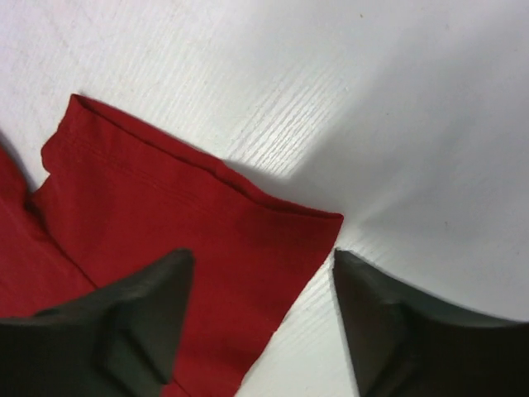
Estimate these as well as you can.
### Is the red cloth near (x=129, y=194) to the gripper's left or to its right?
Left, that's it.

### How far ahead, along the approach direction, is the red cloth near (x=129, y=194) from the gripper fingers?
About 0.050 metres, forward only.

